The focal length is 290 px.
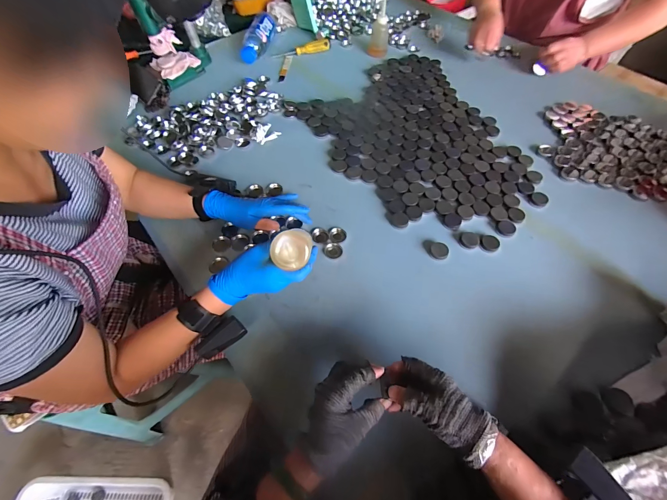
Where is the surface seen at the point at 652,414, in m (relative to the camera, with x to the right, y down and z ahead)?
(0.448, 0.231, 0.405)

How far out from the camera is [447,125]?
71.5 centimetres

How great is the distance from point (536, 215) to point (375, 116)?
0.436 meters

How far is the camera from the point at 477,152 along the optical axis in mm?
669

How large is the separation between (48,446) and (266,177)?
129.4 cm

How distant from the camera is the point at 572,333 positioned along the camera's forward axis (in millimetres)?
468

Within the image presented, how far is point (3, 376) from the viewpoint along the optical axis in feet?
0.938

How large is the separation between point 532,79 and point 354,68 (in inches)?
20.08

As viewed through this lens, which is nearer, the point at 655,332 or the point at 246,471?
the point at 246,471

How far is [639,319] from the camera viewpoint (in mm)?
479

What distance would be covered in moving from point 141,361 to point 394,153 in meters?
0.617

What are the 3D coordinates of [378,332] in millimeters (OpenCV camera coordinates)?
(77, 141, 493)

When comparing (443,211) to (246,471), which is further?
(443,211)

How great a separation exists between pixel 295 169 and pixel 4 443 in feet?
4.763

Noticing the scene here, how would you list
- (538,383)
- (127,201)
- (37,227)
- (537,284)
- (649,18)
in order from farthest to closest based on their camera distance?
(649,18), (127,201), (537,284), (538,383), (37,227)

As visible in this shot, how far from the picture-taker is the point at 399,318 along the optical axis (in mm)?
503

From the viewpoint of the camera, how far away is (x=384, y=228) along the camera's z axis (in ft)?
1.885

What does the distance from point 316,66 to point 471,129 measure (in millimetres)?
503

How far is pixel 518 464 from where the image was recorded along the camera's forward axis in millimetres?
294

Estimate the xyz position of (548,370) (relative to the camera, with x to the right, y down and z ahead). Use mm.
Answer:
(334, 188, 448)

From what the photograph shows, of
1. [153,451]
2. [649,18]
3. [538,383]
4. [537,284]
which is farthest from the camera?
[153,451]

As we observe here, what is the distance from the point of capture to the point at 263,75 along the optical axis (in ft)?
2.792

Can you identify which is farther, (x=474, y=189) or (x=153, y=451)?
(x=153, y=451)
